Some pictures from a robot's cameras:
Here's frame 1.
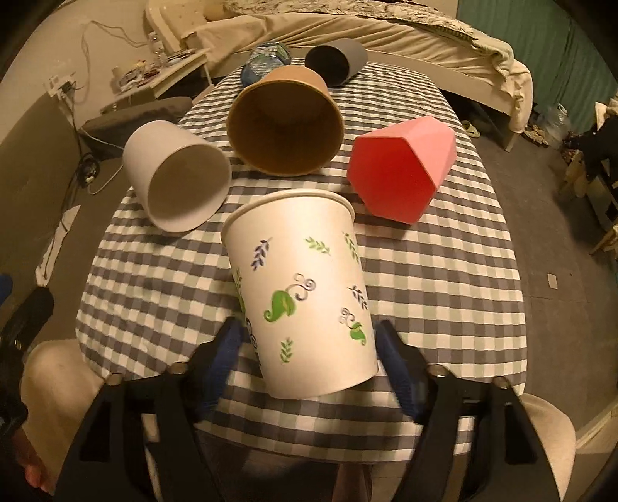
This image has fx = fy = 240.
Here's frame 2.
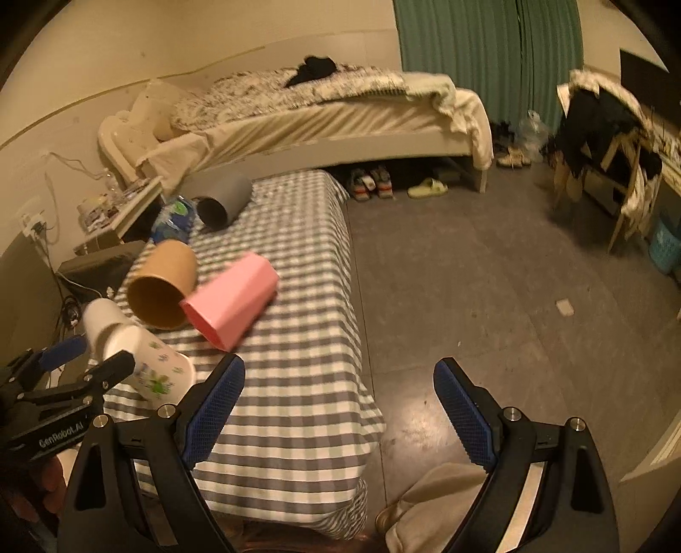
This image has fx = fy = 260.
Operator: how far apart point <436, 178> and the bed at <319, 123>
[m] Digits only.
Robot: 0.784
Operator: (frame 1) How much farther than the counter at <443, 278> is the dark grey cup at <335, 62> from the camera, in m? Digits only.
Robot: 0.103
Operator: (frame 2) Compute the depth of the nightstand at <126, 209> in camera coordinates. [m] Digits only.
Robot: 0.836
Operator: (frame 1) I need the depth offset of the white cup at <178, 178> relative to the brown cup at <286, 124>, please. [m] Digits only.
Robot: -0.032
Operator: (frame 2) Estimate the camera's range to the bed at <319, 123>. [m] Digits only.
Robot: 1.084
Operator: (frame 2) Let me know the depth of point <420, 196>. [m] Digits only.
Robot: 1.372
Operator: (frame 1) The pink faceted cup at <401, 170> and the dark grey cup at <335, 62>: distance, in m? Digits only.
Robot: 0.258
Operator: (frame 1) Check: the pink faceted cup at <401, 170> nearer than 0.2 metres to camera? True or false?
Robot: True
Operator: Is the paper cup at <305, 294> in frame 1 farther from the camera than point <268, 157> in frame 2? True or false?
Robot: False
